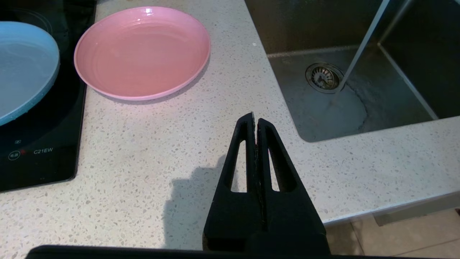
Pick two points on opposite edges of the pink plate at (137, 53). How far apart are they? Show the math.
Actual span ~ 19.2 cm
Edge pixels: (74, 53), (210, 53)
Apparent span = 210 - 74 = 136 px
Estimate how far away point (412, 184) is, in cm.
28.3
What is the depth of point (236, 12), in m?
0.42
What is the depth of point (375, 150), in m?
0.30
